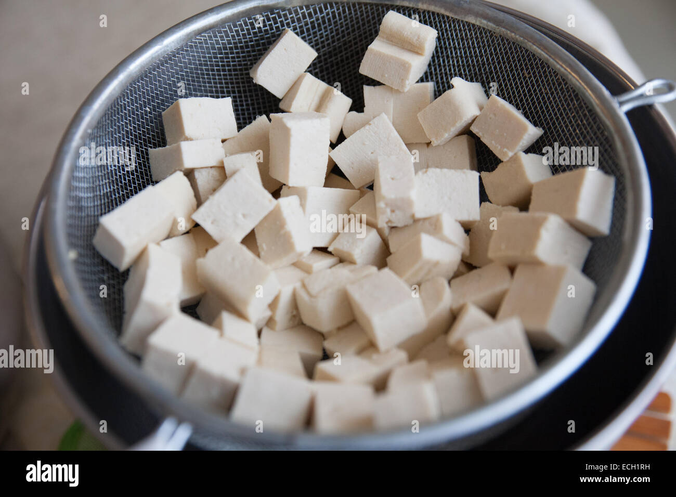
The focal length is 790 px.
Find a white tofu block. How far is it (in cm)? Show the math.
Location: (149, 296)
Edges: (130, 352), (164, 251)
Size in pixels = √((164 − 130)² + (352 − 251)²) = 107 px
Actual size ≈ 3.0 cm
Distance = focal length × actual size / size in pixels = 790 × 3.0 / 107 = 22.1 cm
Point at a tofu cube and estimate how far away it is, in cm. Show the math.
Location: (536, 240)
Edges: (492, 236), (590, 246)
Size in pixels = √((590 − 492)² + (246 − 236)²) = 99 px
Actual size ≈ 2.9 cm
Distance = focal length × actual size / size in pixels = 790 × 2.9 / 99 = 23.1 cm
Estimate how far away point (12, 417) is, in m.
0.270
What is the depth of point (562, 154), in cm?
26.1
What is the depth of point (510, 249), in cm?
23.2
